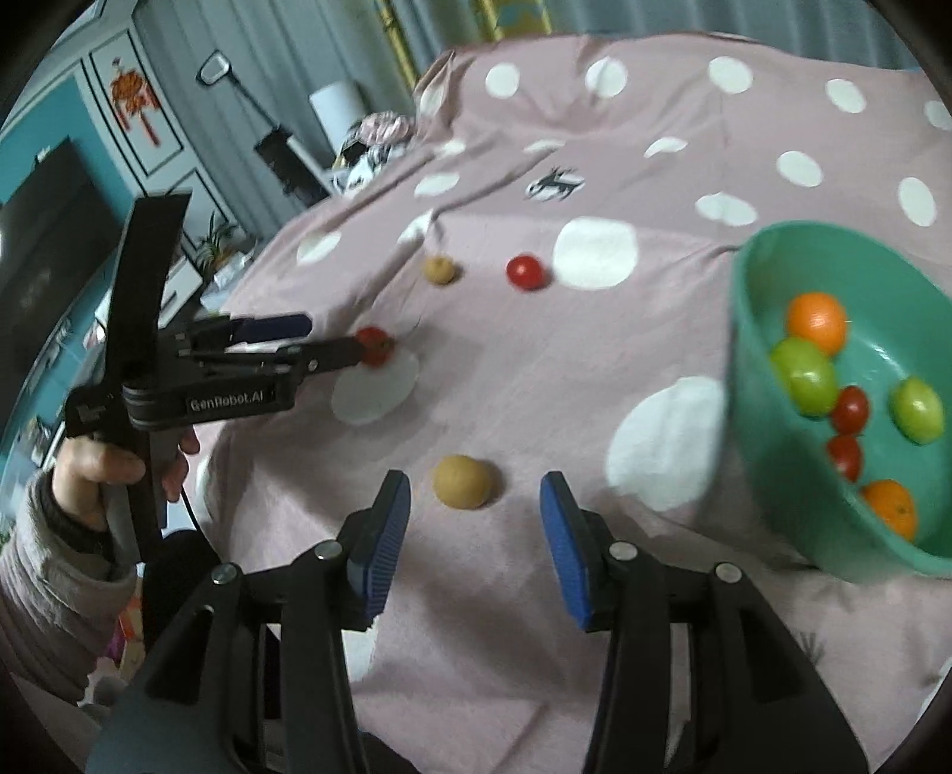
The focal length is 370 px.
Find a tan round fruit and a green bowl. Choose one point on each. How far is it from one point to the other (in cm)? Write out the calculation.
Tan round fruit: at (463, 481), depth ≈ 16.7 cm
Green bowl: at (768, 417), depth ≈ 9.7 cm
Gap across the image ≈ 11.3 cm
Depth gap = 16.7 - 9.7 = 7.0 cm
Distance = √(gap across the image² + depth gap²) = √(11.3² + 7.0²) = 13.3 cm
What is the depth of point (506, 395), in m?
0.217
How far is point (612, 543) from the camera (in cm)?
8.0
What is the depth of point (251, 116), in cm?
116.4
